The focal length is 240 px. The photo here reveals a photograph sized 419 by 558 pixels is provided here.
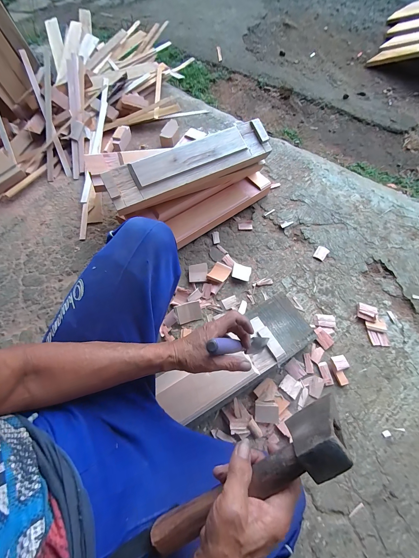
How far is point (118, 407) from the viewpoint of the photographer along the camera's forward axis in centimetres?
40.3

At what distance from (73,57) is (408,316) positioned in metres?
1.55

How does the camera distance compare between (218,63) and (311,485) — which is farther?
(218,63)

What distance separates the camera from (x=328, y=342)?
680 millimetres

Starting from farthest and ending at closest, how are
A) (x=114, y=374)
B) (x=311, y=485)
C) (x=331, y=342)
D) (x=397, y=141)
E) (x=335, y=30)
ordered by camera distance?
(x=335, y=30)
(x=397, y=141)
(x=331, y=342)
(x=311, y=485)
(x=114, y=374)

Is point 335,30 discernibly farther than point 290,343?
Yes

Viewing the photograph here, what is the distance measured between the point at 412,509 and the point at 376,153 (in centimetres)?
128.8

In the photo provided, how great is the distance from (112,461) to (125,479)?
0.03 m

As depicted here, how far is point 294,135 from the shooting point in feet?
3.91

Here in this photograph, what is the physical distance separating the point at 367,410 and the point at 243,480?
501 millimetres

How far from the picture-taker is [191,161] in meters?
0.65

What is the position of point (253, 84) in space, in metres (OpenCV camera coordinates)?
(0.245, -1.118, 1.362)

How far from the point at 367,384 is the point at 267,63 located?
1.80 metres

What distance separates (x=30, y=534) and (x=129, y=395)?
0.20 meters

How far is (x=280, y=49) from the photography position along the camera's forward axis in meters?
1.63

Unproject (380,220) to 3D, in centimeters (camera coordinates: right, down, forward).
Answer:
(58.3, -20.5, 85.6)

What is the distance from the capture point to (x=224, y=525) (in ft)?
0.82

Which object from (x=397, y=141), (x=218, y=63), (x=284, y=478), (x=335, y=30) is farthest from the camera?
(x=335, y=30)

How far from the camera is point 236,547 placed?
0.24m

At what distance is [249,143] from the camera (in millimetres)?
712

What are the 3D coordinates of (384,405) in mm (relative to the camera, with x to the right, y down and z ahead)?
(429, 311, 628)

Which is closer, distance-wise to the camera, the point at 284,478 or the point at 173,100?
the point at 284,478

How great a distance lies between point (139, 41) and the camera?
1.24 metres
